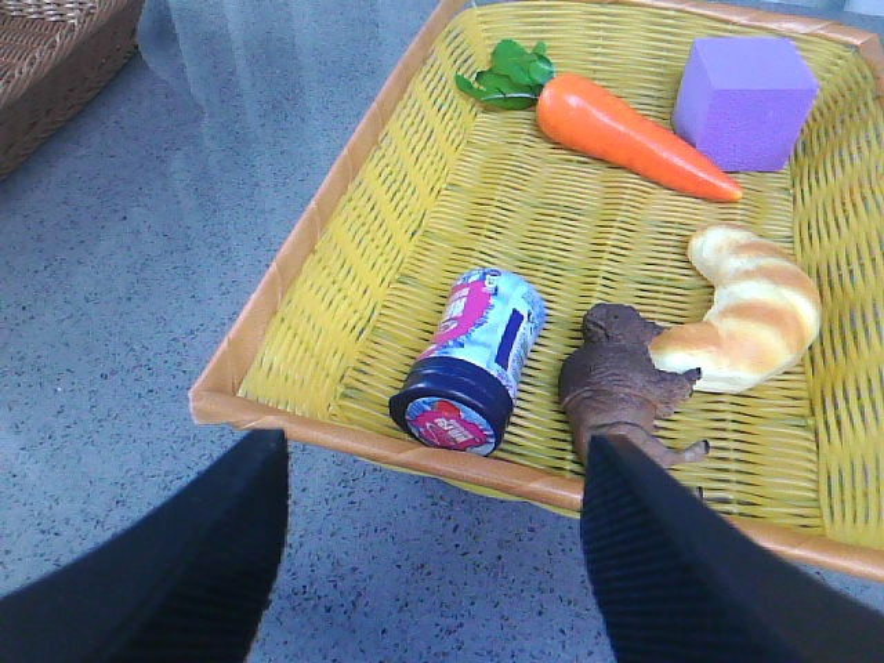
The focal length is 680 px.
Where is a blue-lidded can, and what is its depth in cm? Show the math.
Pixel: (456, 401)
Endpoints: (434, 338), (517, 385)
Span in pixels = √((517 - 434)² + (385 - 338)²) = 95 px
Real span ≈ 4.1 cm
Distance = focal length · real span / span in pixels = 680 · 4.1 / 95 = 29.3 cm
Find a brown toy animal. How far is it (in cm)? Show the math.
Pixel: (612, 390)
Endpoints: (560, 386), (692, 386)
Span in pixels = 692 - 560 = 132 px
Real span ≈ 5.8 cm
Distance = focal length · real span / span in pixels = 680 · 5.8 / 132 = 29.9 cm
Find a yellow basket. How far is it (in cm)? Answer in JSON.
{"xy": [444, 187], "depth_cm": 42.8}
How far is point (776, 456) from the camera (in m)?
0.306
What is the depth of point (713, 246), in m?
0.365
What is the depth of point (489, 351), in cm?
28.5
